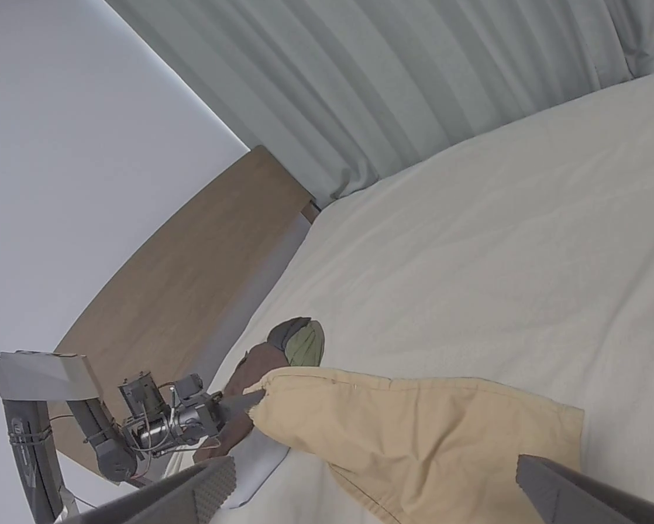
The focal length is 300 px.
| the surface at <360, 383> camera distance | 0.37 m |
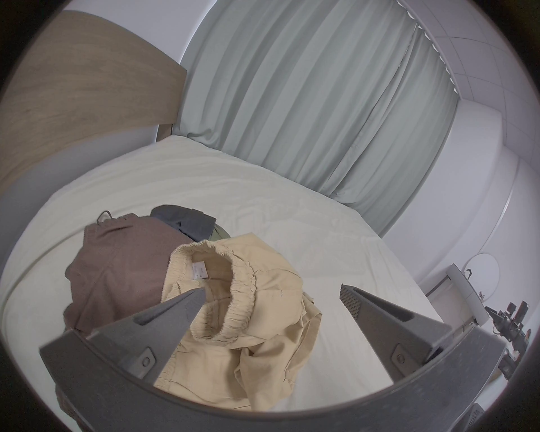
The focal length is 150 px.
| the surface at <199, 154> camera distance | 0.75 m |
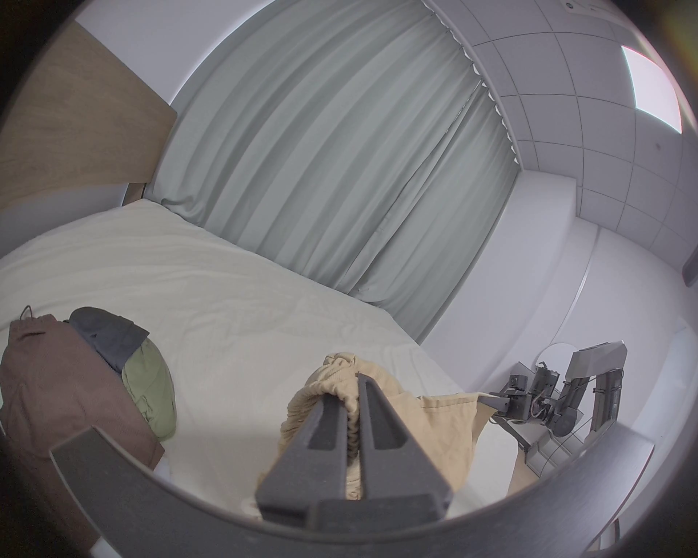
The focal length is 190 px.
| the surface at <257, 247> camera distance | 1.07 m |
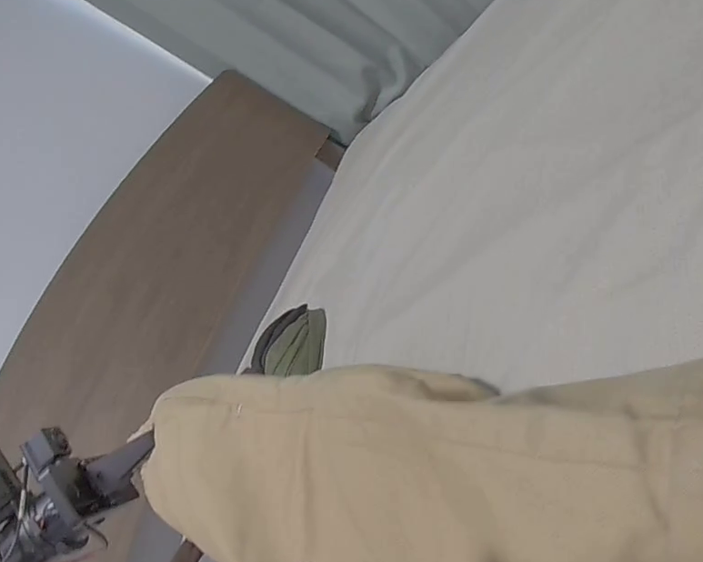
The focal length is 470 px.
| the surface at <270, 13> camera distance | 1.29 m |
